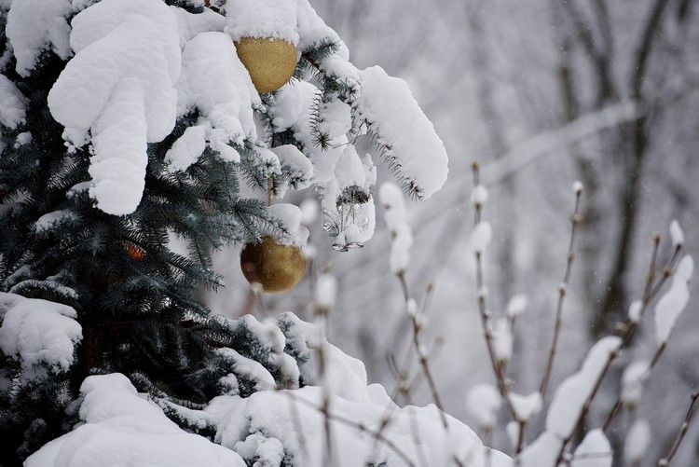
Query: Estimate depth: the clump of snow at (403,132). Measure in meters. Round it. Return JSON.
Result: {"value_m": 1.19}
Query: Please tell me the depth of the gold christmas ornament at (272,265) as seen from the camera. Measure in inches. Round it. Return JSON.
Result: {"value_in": 50}
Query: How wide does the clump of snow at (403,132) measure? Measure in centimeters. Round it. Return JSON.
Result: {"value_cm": 7}
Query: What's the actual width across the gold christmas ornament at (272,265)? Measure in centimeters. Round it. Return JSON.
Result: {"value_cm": 7}
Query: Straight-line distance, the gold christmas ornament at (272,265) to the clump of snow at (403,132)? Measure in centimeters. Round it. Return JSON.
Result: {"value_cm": 25}
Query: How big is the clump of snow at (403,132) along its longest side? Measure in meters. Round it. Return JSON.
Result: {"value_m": 0.18}
